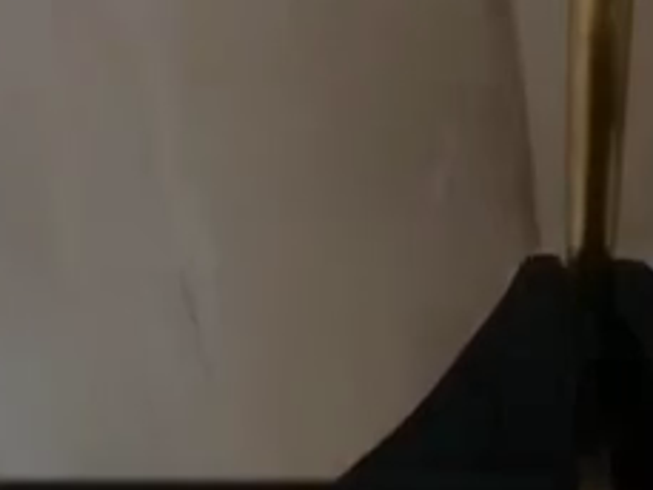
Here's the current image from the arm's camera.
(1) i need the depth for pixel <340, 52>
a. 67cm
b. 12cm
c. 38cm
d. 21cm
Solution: b
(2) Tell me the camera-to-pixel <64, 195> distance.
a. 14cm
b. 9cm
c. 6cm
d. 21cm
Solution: a
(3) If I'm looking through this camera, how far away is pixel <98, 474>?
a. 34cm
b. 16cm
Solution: b
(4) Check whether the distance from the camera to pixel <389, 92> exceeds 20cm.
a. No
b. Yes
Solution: a
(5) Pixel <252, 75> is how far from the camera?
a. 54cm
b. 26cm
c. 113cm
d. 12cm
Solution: d
